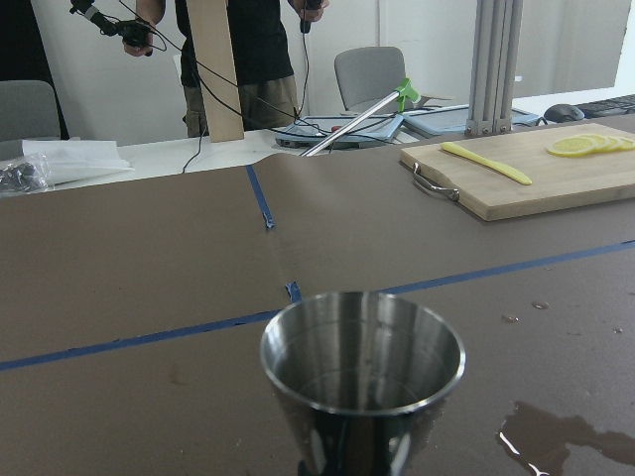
The spot at pixel (458,298) and the spot at pixel (94,173): which of them is farther from the lens? Answer in a sentence.

The more distant is the spot at pixel (94,173).

From this vantage point, how far off is the spot at pixel (532,376), in centimetres? Tell me briefly.

27.9 centimeters from the camera.

Camera-wise, the spot at pixel (191,158) or the spot at pixel (580,165), which is closer? Tell me briefly.

the spot at pixel (580,165)

